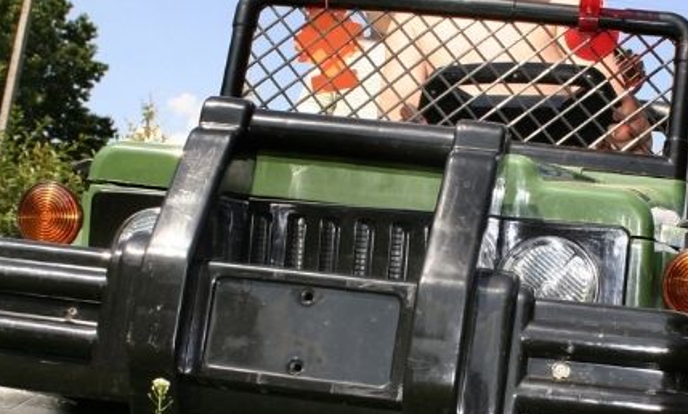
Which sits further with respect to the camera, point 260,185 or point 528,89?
point 528,89

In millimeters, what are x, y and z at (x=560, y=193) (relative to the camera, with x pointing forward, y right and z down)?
(2567, 434, -28)

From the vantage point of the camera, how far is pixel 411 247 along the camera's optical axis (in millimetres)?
2658

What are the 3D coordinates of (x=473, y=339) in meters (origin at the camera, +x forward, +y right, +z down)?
(2.18, 0.22, 0.22)

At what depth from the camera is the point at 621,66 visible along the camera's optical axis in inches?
133

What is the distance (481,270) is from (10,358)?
2.98 ft

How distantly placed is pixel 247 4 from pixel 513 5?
74cm

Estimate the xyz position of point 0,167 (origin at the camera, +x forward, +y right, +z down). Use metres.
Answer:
(20.52, -5.23, -0.59)

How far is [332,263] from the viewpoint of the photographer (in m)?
2.72

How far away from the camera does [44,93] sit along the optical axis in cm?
4410

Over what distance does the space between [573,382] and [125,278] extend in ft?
2.67

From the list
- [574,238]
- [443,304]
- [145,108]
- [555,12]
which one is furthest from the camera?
[145,108]

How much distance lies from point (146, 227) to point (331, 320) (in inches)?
18.1

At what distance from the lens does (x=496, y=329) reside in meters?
2.18

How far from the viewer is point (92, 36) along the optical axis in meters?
47.1

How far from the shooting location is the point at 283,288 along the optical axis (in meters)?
2.28

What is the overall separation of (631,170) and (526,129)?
31cm

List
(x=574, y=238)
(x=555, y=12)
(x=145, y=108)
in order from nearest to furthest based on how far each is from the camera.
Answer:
(x=574, y=238), (x=555, y=12), (x=145, y=108)

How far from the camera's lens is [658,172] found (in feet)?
10.6

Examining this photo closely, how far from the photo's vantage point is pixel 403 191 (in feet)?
8.67

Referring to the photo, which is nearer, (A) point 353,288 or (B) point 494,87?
(A) point 353,288

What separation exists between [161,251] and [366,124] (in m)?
0.50

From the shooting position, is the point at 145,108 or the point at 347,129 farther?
the point at 145,108
